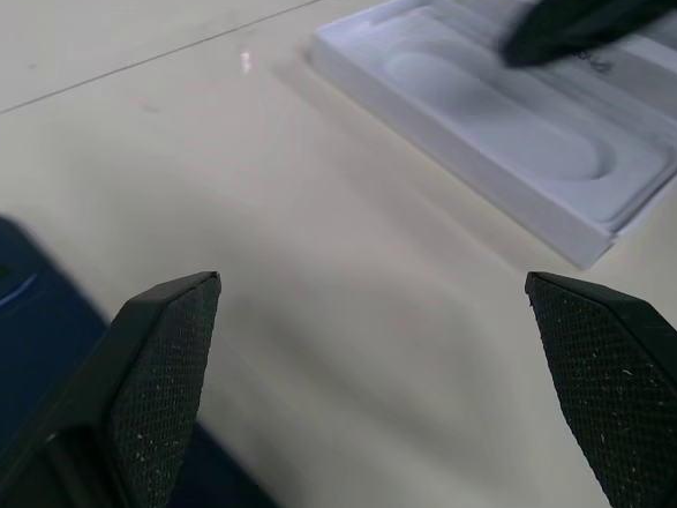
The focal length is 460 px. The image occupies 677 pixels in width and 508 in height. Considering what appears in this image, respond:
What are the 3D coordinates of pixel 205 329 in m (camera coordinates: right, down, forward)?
(-0.027, 0.016, 0.093)

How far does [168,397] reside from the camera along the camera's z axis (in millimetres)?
72

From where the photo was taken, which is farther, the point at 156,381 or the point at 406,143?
the point at 406,143

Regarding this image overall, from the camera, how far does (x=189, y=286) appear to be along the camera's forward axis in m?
0.088

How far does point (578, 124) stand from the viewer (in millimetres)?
226

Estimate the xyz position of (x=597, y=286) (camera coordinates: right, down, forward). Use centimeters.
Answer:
(5.0, 0.6, 8.7)

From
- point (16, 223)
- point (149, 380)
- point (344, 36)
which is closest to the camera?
point (149, 380)

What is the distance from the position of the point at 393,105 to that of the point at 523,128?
0.064 metres

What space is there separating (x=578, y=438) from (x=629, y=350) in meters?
0.023

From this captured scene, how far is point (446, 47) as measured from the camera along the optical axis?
9.95 inches

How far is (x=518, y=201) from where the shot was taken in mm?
190

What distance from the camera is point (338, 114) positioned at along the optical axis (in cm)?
22.9

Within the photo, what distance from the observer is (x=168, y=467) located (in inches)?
2.79

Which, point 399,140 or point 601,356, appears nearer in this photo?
point 601,356

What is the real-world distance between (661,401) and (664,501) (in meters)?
0.013

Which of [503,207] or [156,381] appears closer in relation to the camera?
[156,381]

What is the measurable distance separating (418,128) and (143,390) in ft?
0.586

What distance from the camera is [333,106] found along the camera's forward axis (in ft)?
0.766

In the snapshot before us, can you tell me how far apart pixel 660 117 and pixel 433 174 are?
0.117 meters

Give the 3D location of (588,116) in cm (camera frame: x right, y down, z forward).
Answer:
(12.7, -7.0, 23.0)

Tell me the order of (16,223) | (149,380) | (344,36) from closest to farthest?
(149,380) → (16,223) → (344,36)

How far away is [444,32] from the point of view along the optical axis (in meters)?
0.258

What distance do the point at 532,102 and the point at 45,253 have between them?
0.229 m
